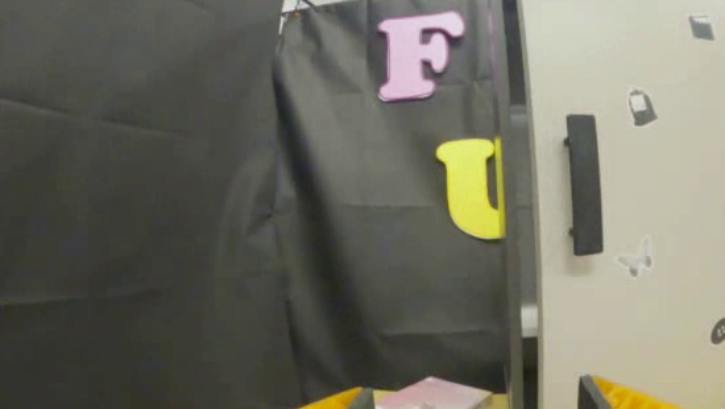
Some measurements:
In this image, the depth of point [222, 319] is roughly 1012 millimetres.
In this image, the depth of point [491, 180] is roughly 1095 millimetres.
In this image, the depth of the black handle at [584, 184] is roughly 367 millimetres.
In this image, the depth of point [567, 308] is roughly 377 millimetres.
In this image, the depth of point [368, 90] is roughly 1324 millimetres.
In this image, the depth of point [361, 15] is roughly 1407 millimetres.
